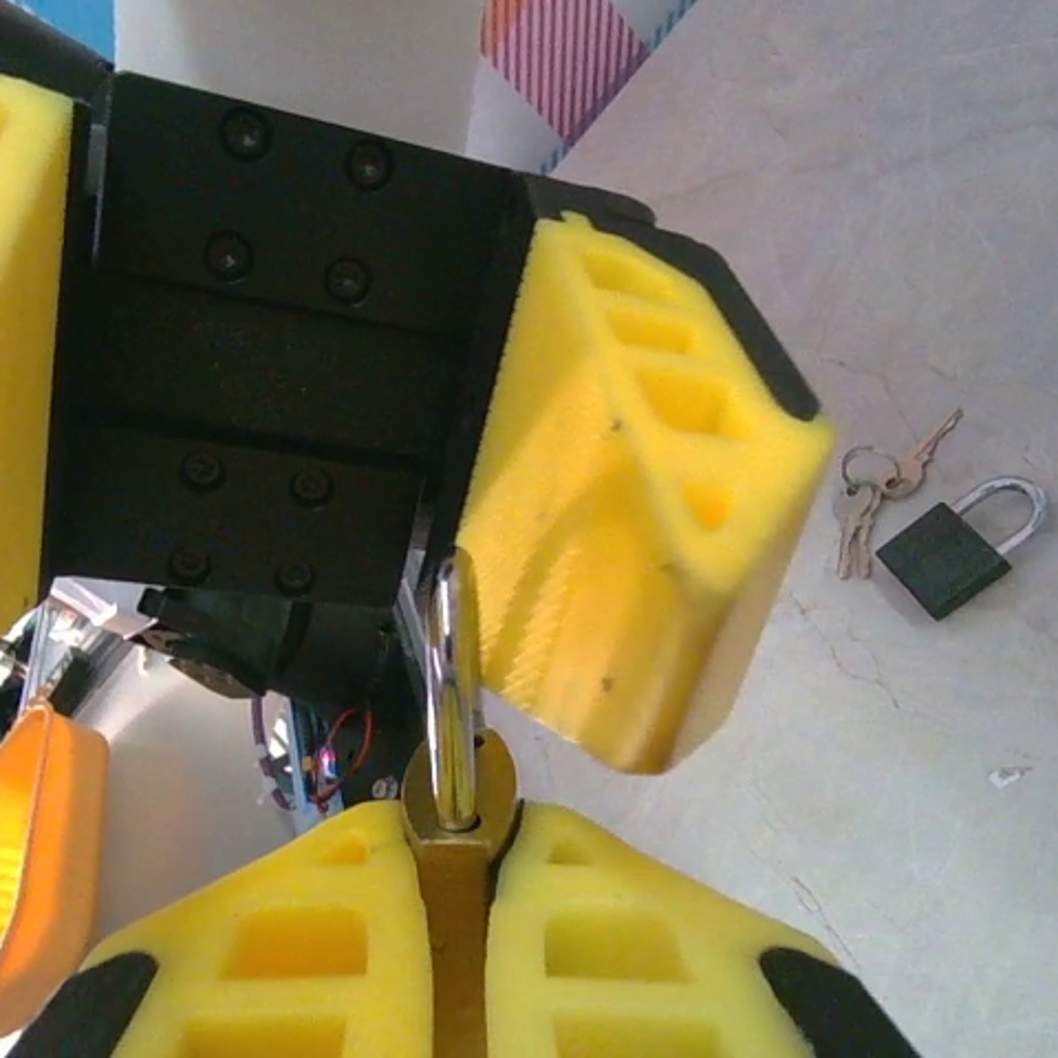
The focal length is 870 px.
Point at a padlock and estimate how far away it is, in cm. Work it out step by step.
Pixel: (940, 556)
Edge pixels: (906, 588), (1038, 488)
Size in pixels = √((1038 - 906)² + (588 - 488)²) = 166 px
Real size ≈ 5.1 cm
Distance from the camera = focal length × real size / size in pixels = 870 × 5.1 / 166 = 26.7 cm
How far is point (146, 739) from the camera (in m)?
0.71
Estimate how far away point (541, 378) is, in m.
0.09
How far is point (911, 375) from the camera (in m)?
0.34
